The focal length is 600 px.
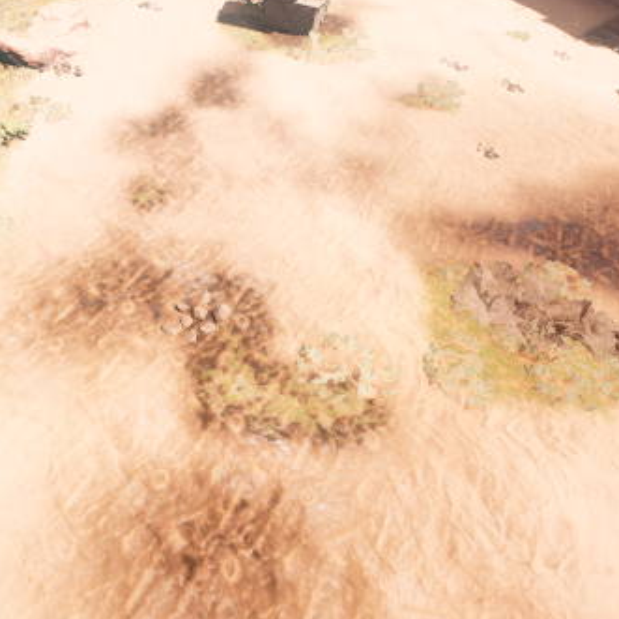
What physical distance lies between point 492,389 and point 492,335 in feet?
2.81

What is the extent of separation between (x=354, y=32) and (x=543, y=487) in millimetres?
12109

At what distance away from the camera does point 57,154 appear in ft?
29.6

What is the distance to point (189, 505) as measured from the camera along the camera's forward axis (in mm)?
5785

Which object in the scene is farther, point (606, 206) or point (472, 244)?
point (606, 206)

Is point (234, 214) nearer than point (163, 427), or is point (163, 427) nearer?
point (163, 427)

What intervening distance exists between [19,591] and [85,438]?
139 cm

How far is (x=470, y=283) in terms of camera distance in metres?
7.98

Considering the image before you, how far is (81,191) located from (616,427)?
24.3ft

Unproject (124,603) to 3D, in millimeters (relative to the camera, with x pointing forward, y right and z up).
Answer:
(5104, -1524, -2289)

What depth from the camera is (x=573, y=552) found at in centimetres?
642

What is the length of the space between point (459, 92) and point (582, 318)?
22.4ft

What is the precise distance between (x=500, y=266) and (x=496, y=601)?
4277 millimetres

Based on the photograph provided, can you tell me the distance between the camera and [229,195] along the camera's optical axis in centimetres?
918

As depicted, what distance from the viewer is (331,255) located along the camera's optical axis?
864 centimetres

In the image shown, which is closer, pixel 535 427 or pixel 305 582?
pixel 305 582

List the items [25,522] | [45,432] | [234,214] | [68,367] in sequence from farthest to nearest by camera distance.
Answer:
[234,214]
[68,367]
[45,432]
[25,522]

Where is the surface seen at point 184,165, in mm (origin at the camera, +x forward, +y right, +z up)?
(9526, -2093, 2415)

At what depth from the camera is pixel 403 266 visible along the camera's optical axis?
8704mm

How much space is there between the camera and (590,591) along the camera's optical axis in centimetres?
620

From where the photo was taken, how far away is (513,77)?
47.2 ft

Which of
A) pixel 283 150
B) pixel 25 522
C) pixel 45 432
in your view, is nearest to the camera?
pixel 25 522

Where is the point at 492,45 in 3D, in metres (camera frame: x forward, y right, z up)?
(15.81, 4.77, 7.04)
